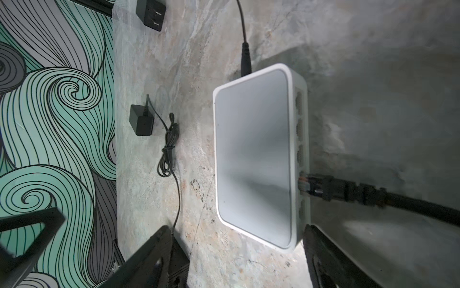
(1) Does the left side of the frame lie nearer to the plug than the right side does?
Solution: No.
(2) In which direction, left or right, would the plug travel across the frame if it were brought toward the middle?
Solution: Left.
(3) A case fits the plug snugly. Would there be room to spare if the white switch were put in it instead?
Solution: No.
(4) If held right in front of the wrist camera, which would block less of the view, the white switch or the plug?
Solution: The plug.
